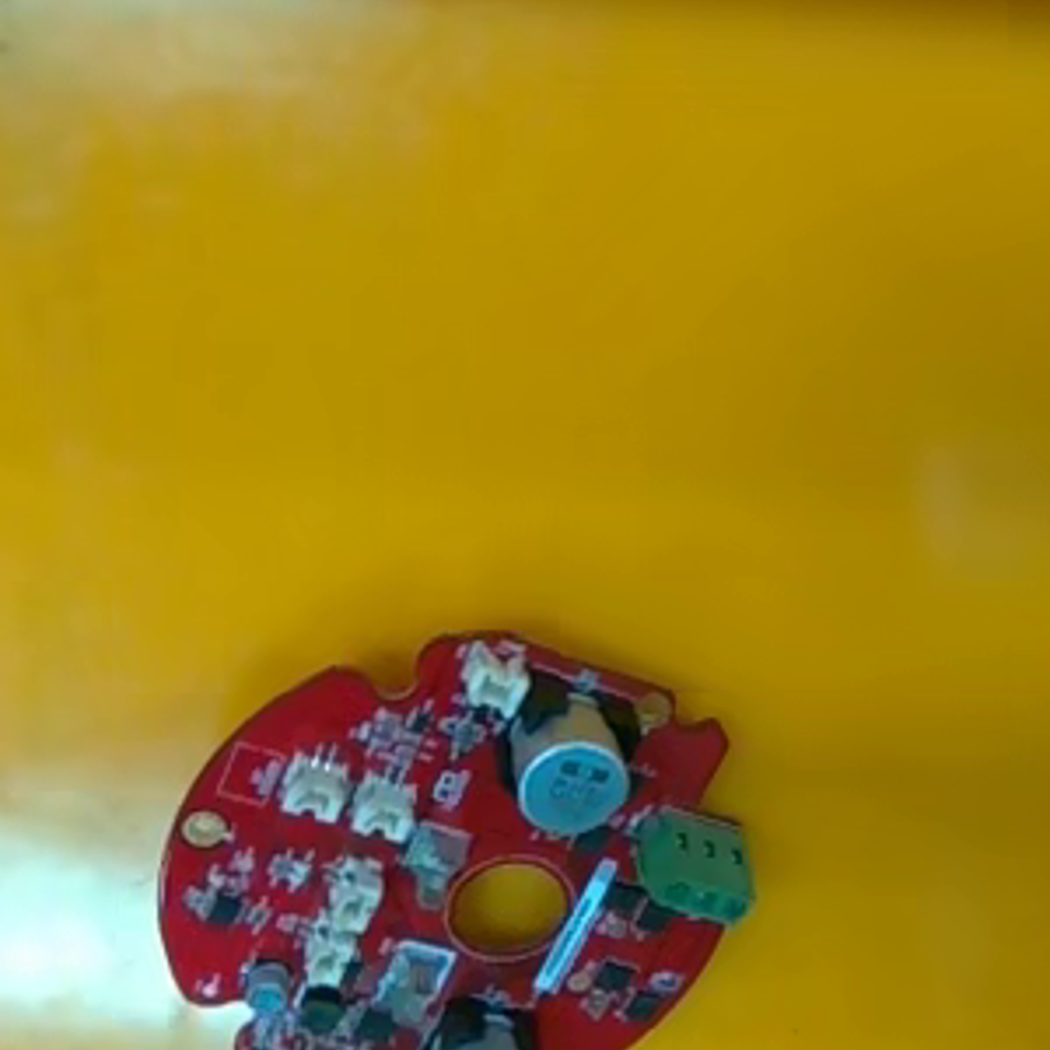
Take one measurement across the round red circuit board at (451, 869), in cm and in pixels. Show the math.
Real size ≈ 8.6 cm
Opposite edges: (164, 948), (697, 802)
Size in pixels = √((697 - 164)² + (948 - 802)²) = 553 px
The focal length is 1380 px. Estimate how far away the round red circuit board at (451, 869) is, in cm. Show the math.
Depth = focal length × real size / size in pixels = 1380 × 8.6 / 553 = 21.5 cm
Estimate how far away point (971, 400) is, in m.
0.205
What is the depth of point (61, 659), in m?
0.210
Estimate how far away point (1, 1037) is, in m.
0.235
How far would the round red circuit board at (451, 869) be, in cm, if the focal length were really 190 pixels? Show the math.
Depth = focal length × real size / size in pixels = 190 × 8.6 / 553 = 3.0 cm
